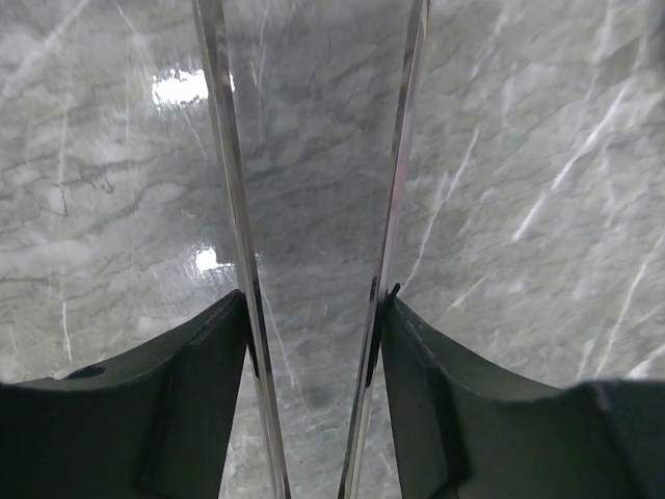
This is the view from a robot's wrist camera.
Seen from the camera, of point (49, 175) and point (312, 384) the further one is point (312, 384).
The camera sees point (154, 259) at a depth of 17.6 centimeters.
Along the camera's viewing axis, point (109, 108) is 15.2 centimeters out.
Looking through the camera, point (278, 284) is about 18.7 centimeters away.
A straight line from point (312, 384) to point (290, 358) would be 2.0 centimeters long.
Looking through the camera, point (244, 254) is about 18.0 centimeters away.
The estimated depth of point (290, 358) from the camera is 20.3 centimeters.
